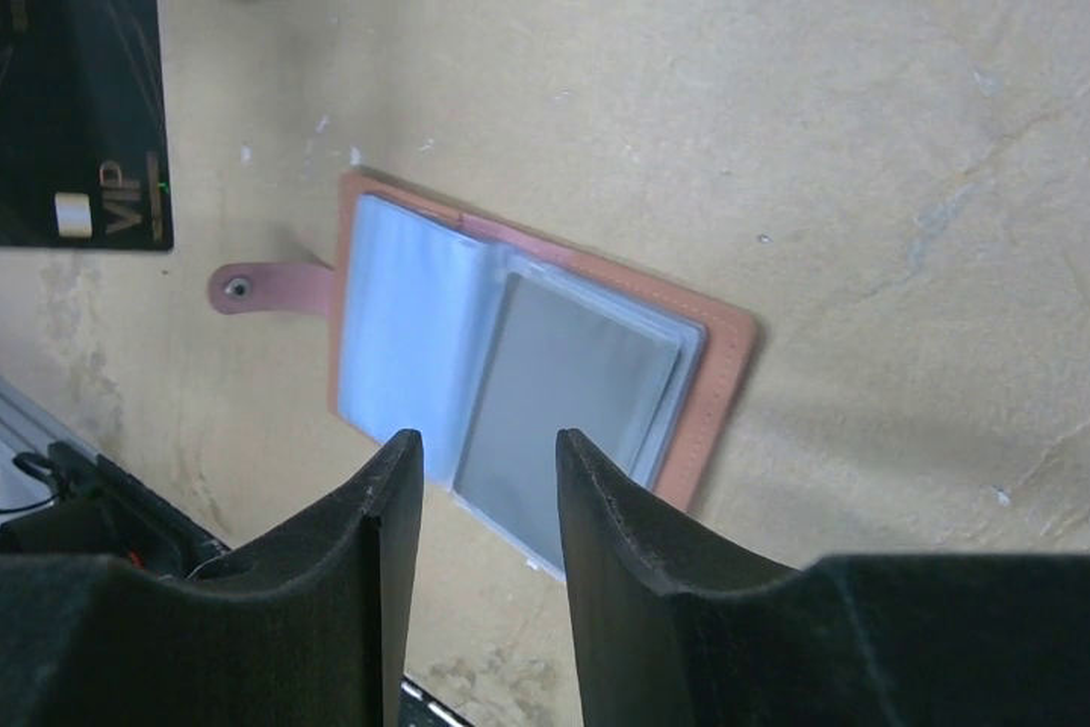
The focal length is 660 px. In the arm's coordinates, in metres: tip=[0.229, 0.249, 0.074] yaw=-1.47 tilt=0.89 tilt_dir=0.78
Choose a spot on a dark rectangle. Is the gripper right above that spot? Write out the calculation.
Dark rectangle: at (47, 64)
Going straight down, the gripper lands at: (611, 388)
Offset right in the picture ≈ -0.121 m
Offset up in the picture ≈ 0.090 m
Picture right, in the arm's axes = (cos(yaw), sin(yaw)) = (cos(-1.47), sin(-1.47)) = (0.101, -0.995)
Picture up, in the arm's axes = (-sin(yaw), cos(yaw)) = (0.995, 0.101)
Move = offset right × picture right + offset up × picture up = -0.121 × (0.101, -0.995) + 0.090 × (0.995, 0.101) = (0.077, 0.129) m
Target = tip + move = (0.229, 0.249) + (0.077, 0.129) = (0.306, 0.378) m
Length of the move = √(0.077² + 0.129²) = 0.150 m
Lined up (within 0.02 m)? 0.150 ≥ 0.02, so no
